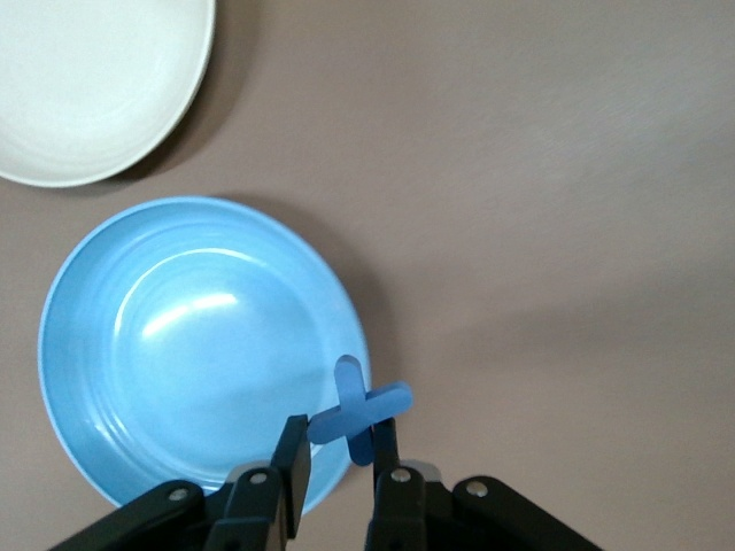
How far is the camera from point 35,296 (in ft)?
0.950

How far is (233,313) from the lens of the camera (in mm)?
266

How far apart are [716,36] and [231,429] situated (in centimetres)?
34.1

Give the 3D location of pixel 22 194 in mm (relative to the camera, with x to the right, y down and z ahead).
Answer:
(-223, -53, 282)

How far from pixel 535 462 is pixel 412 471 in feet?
0.559

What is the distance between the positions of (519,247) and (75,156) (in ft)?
0.877

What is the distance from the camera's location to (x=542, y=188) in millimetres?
238

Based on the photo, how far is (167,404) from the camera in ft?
0.917

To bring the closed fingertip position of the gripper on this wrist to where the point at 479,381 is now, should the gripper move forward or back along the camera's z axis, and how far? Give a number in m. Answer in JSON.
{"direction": "forward", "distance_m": 0.091}

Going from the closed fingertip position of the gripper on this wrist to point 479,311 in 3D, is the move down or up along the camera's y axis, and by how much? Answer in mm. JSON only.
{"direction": "up", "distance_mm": 40}

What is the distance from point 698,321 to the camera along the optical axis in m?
0.235

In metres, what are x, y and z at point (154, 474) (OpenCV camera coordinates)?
(-0.136, 0.125, 0.278)

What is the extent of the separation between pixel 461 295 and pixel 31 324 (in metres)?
0.280

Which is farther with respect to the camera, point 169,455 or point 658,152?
point 169,455

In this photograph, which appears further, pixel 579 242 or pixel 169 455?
pixel 169 455

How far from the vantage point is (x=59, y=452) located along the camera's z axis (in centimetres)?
30.1

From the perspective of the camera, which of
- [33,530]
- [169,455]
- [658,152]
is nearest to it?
[658,152]

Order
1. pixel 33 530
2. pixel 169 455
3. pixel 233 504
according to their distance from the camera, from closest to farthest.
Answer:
pixel 233 504 < pixel 169 455 < pixel 33 530

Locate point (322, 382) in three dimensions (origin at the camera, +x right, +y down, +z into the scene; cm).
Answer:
(-2.8, 6.2, 26.2)

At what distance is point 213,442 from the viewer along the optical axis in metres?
0.278

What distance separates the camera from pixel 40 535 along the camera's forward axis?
0.310 m

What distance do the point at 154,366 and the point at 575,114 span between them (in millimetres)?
286

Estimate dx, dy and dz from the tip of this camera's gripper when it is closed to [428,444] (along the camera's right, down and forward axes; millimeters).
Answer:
(46, 40, 99)

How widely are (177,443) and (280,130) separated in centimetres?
20.5

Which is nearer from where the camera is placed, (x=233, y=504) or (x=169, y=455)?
(x=233, y=504)

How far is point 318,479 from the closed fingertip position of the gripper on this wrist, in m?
0.099

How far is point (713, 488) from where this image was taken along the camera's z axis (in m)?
0.244
